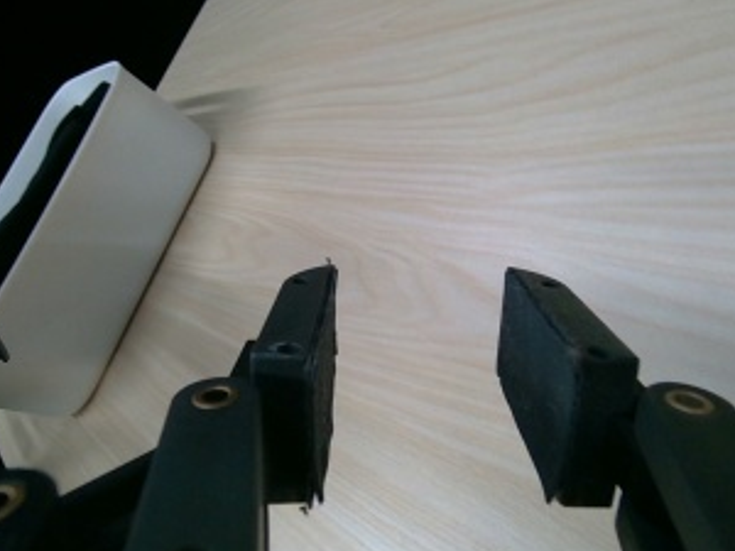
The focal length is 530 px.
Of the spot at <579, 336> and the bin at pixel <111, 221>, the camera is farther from the bin at pixel <111, 221>.
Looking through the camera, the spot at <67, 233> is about 37.0 centimeters away.
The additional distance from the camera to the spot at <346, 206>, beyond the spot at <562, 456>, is 23.1 centimeters.
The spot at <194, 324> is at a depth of 36.3 centimeters.
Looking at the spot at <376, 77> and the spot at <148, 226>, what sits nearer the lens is the spot at <376, 77>.
